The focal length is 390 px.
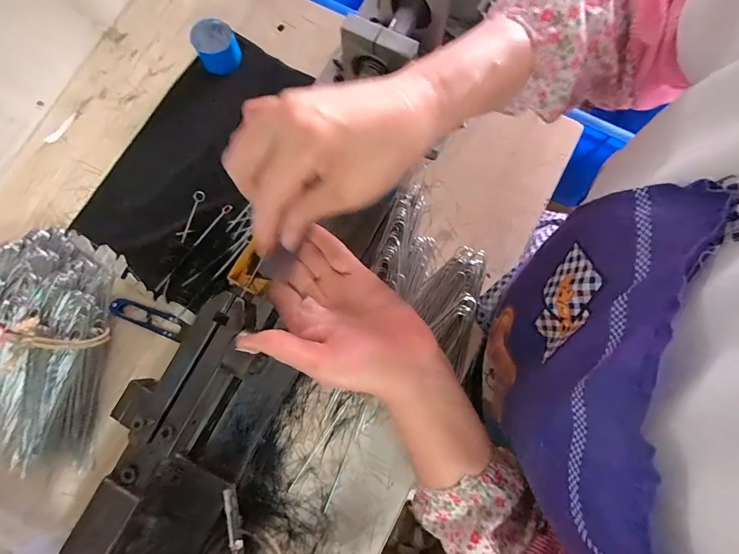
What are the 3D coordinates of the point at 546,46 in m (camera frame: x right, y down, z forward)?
(0.108, -0.141, 0.238)

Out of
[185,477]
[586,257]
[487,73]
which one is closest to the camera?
[487,73]

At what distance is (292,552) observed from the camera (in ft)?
1.275

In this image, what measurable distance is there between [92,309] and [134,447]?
8.62 inches

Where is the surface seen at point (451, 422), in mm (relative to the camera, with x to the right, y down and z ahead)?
(58, 102, 272)

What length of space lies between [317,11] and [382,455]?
0.553 metres

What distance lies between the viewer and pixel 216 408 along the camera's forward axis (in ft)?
1.227

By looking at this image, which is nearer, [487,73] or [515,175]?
[487,73]

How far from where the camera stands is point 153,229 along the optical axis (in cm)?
44.0

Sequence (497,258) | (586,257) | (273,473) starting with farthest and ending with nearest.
(497,258) → (273,473) → (586,257)

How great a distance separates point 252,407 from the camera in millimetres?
389

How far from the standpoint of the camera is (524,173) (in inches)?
17.88

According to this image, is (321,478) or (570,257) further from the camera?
(321,478)

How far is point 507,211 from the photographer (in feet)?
1.495

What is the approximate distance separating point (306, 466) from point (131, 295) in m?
0.272

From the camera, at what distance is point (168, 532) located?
34.2 centimetres

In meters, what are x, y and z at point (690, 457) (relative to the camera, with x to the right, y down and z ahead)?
(0.126, 0.071, 0.154)

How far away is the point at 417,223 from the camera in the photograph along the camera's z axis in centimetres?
45.3

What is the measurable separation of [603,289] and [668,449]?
0.096 m

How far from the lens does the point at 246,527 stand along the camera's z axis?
1.255ft

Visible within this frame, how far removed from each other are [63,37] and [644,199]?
0.632 metres

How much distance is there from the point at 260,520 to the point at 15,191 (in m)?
0.475

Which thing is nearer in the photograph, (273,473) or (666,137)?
(666,137)
